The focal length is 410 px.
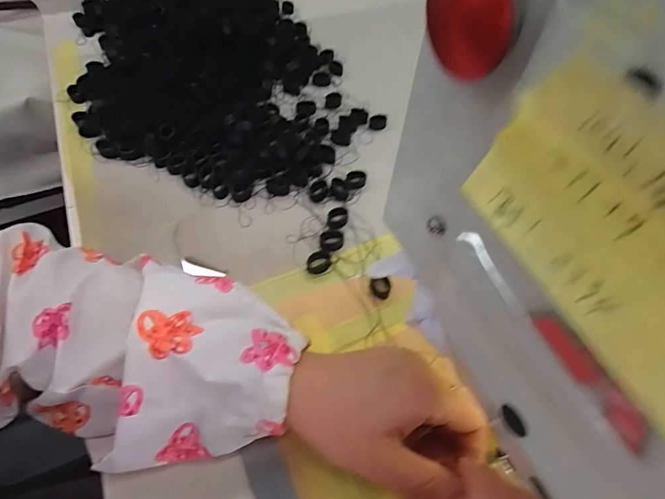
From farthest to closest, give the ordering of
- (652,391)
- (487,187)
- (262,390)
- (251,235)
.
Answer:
(251,235)
(262,390)
(487,187)
(652,391)

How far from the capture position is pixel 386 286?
0.307 metres

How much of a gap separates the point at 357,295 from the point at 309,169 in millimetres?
132

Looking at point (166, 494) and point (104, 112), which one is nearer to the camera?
point (166, 494)

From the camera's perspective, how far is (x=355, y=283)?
0.317 meters

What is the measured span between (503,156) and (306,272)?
0.791 feet

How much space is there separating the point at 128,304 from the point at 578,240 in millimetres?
226

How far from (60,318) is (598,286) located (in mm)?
242

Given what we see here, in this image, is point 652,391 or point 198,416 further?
point 198,416

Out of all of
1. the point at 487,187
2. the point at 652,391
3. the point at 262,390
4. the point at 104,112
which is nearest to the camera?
the point at 652,391

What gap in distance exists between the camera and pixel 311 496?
0.791 ft

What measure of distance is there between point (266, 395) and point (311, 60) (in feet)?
1.289

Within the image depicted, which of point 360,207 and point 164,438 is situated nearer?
point 164,438

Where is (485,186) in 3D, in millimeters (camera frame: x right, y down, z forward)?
(36, -15, 96)

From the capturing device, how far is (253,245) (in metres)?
0.334

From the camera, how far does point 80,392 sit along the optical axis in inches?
9.35

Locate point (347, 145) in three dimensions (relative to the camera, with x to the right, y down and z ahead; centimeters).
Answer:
(1.5, -10.4, 40.7)

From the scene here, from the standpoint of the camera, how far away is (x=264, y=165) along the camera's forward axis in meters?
0.372

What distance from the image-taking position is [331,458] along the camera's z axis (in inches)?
8.36

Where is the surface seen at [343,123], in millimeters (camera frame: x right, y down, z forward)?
(11, -130, 421)

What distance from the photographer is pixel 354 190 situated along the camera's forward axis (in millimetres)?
368

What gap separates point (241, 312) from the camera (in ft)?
0.781

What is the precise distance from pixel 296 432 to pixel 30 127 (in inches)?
23.46
